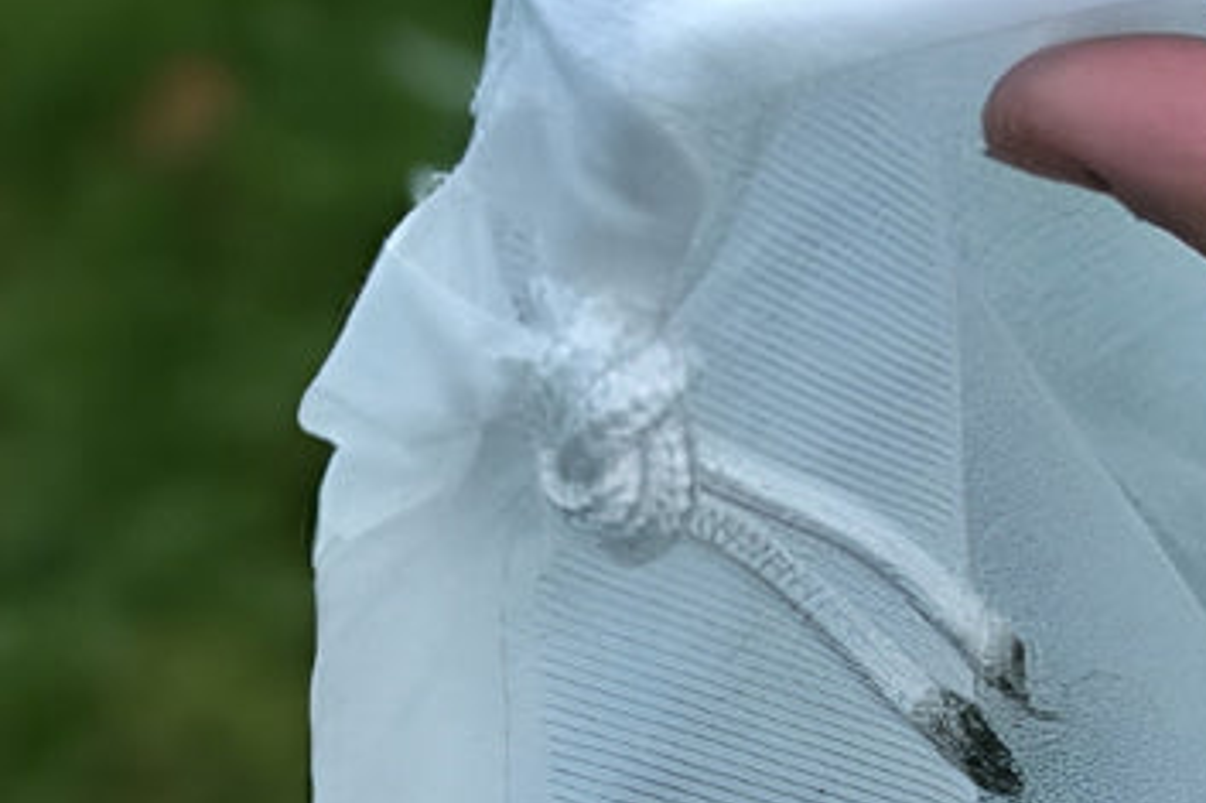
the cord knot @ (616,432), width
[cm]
1.5 cm
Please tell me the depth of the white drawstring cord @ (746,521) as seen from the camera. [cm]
49.1 cm
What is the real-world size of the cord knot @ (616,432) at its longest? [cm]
2.5 cm
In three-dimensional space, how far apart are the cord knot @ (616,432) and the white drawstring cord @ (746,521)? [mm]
24 mm
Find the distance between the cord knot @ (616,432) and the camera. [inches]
18.6 in
